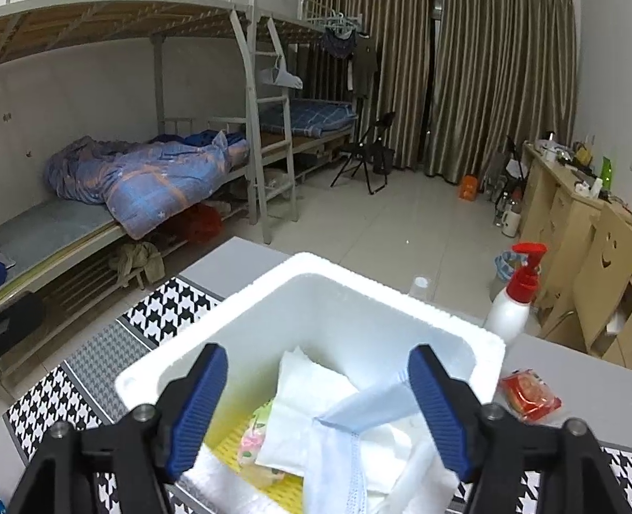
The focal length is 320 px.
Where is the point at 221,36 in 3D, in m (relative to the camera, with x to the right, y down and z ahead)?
(-0.855, -2.021, 2.294)

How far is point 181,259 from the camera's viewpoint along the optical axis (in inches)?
71.95

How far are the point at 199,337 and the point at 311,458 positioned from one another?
11.7 centimetres

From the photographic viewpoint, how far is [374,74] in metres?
3.221

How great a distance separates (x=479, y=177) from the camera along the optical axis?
10.143ft

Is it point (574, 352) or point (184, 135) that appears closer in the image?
point (574, 352)

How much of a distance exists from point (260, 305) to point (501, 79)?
369.8 cm

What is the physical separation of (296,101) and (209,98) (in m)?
1.161

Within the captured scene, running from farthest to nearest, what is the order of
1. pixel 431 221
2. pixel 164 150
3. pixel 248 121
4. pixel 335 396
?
1. pixel 431 221
2. pixel 248 121
3. pixel 164 150
4. pixel 335 396

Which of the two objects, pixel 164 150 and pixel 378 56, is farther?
pixel 378 56

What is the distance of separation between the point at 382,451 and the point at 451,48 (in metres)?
3.741

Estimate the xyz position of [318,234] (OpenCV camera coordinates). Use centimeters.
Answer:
(1.6, -15.4, 217.9)

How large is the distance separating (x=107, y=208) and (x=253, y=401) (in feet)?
4.972

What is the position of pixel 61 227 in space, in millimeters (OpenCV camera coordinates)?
(-1239, -155, 1176)

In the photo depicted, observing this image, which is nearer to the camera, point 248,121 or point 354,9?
point 248,121

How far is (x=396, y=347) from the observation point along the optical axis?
221mm

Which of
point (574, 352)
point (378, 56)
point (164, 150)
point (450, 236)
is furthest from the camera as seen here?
point (378, 56)

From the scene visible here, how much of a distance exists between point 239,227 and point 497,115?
9.602 ft

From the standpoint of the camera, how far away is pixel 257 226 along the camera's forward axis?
2243 millimetres

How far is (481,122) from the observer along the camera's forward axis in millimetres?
2944

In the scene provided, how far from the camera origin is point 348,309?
0.234 metres

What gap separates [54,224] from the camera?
3.949 feet

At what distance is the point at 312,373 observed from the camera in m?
0.253
